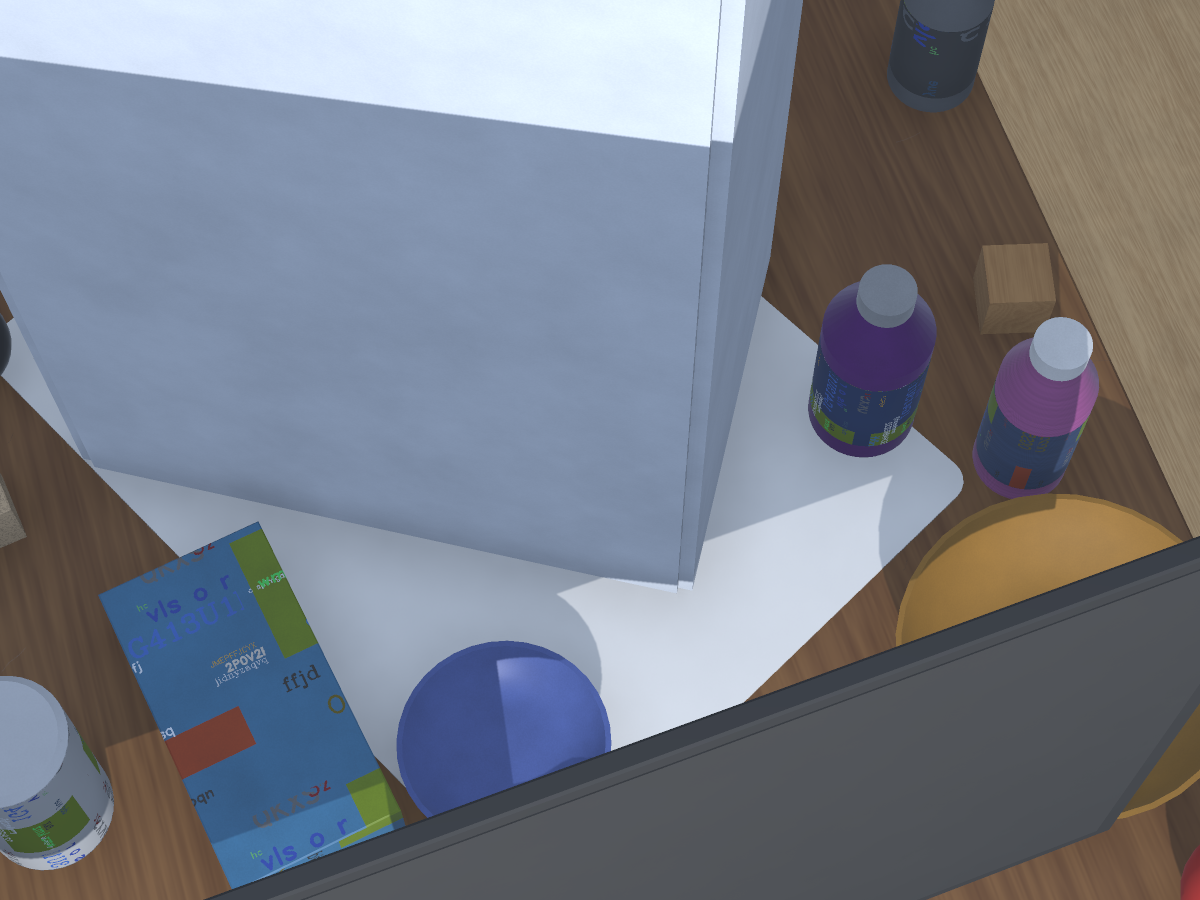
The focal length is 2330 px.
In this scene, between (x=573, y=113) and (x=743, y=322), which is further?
(x=743, y=322)

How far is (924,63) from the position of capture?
4.448 ft

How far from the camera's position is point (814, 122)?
1395 millimetres

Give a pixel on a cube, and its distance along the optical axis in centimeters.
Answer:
(1013,288), 130.5 centimeters

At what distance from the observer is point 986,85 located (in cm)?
230.0

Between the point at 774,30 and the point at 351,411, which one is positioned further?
the point at 351,411

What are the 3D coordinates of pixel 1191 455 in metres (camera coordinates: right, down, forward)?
(0.542, 0.005, 2.130)

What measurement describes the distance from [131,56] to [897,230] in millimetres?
589

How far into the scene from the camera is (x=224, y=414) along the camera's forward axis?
1189 millimetres

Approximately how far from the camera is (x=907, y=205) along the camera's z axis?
1371 millimetres

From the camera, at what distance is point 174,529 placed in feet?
4.210

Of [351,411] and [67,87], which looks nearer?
[67,87]

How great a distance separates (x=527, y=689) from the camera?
48.71 inches

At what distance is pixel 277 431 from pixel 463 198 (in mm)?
296

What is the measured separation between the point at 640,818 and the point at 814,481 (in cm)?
55.6

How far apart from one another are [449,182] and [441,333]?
0.442ft

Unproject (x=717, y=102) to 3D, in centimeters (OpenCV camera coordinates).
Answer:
(4.2, -12.5, 83.6)

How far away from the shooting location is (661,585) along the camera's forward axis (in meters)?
1.261
